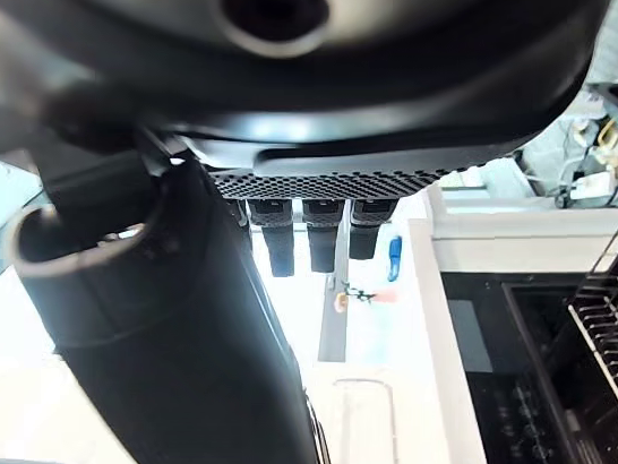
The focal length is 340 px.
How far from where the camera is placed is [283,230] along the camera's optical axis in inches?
6.10

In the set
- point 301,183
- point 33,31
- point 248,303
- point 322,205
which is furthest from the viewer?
point 322,205

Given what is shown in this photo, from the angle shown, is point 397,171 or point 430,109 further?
point 397,171

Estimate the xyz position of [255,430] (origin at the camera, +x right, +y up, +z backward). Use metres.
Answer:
(-0.011, -0.039, -0.065)

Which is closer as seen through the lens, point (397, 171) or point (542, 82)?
point (542, 82)

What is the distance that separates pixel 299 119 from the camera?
53 mm

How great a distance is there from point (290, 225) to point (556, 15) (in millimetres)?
121

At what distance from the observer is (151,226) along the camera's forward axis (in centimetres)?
5.3

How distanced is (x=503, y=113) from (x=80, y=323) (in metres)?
0.07

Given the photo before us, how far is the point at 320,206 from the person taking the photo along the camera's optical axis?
0.14 m

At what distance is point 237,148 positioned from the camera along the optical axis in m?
0.06

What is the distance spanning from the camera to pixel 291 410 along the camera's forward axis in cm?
6.9

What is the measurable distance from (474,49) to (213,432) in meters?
0.08

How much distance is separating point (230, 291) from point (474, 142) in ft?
0.16

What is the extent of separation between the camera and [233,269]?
6.1 centimetres

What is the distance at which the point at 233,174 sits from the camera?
0.270 feet

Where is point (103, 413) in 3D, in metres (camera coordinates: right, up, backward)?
(-0.035, -0.031, -0.056)

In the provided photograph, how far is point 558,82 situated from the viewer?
0.05 meters

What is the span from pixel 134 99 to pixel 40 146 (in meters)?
0.02

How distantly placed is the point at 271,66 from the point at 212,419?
59 mm

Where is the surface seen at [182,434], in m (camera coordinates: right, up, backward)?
(-0.023, -0.037, -0.060)

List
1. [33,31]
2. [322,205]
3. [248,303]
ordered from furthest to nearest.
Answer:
[322,205]
[248,303]
[33,31]

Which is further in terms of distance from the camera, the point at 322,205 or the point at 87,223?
the point at 322,205
